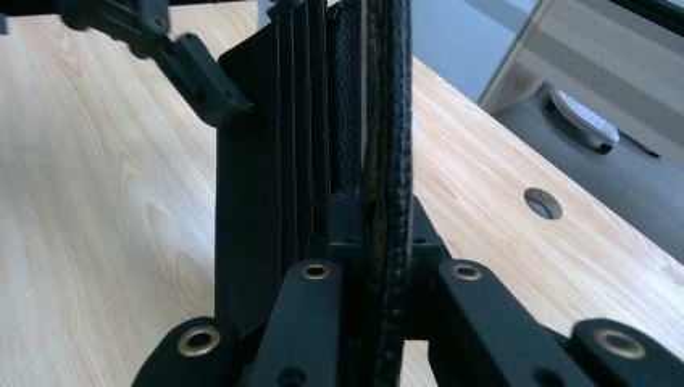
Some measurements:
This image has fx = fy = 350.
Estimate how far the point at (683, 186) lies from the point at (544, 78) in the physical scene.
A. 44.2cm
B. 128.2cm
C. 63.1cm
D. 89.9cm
D
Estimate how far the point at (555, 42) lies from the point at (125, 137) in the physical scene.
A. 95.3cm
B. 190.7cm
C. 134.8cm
C
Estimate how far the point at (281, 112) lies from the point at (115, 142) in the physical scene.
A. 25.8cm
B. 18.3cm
A
